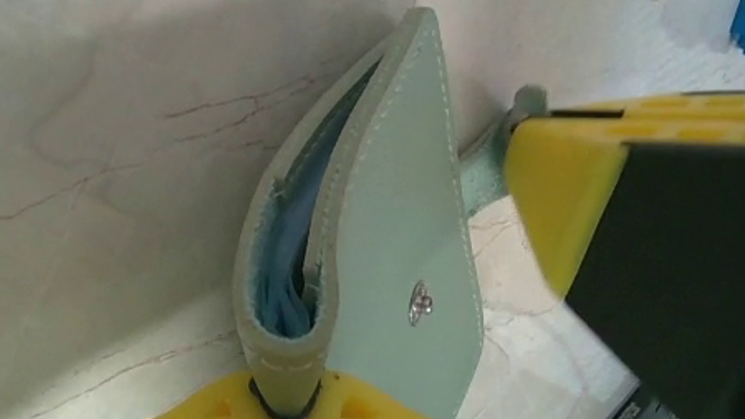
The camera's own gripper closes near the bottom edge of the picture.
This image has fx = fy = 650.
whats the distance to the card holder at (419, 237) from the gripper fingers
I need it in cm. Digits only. 4.7
